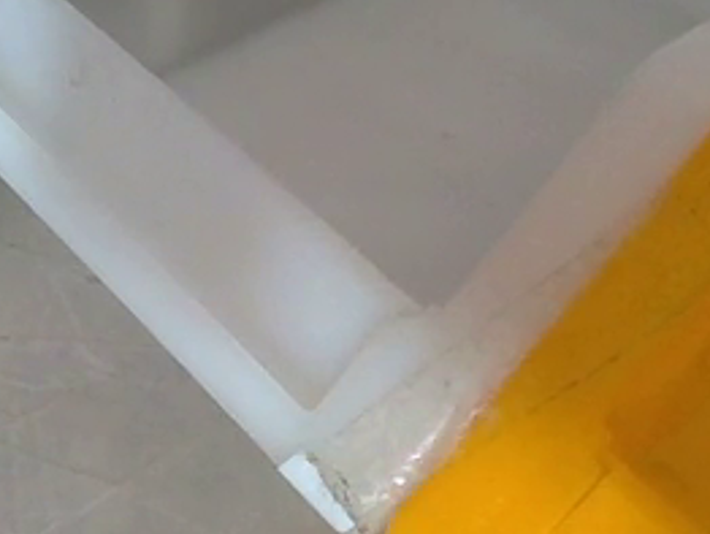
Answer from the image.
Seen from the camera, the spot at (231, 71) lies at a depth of 23.6 centimeters.
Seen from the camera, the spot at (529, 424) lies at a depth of 12.4 centimeters.
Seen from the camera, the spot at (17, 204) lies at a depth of 20.1 centimeters.
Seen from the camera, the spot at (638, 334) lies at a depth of 12.3 centimeters.
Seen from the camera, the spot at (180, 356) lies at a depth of 14.5 centimeters.
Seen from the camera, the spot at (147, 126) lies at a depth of 15.5 centimeters.
